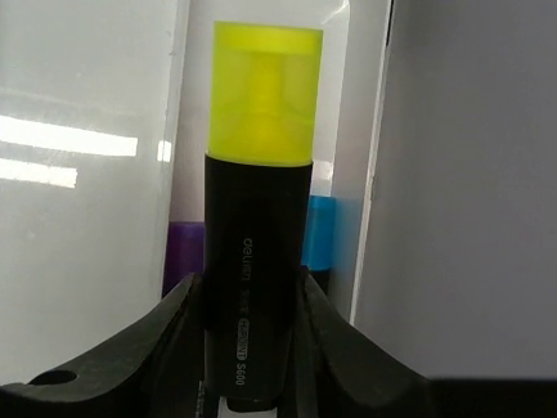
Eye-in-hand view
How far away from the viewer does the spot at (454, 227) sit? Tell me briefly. About 8.1in from the camera.
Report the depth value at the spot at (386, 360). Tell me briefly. It's 3.3in away.
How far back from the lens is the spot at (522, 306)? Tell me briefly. It's 6.6in away.
